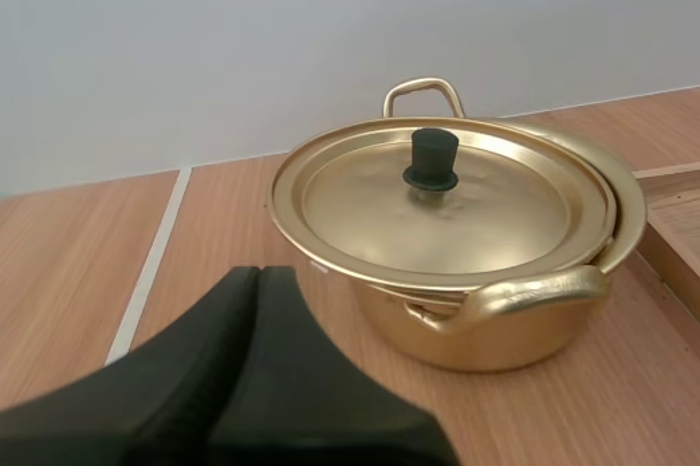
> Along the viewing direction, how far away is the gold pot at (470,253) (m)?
Looks like 0.226 meters.
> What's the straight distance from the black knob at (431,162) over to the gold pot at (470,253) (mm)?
About 51 millimeters, straight-line.
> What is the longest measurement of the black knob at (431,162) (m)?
About 0.034 meters, I think.
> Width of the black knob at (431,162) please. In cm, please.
2.1 centimeters wide.
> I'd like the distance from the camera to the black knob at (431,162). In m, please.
I'd say 0.258 meters.
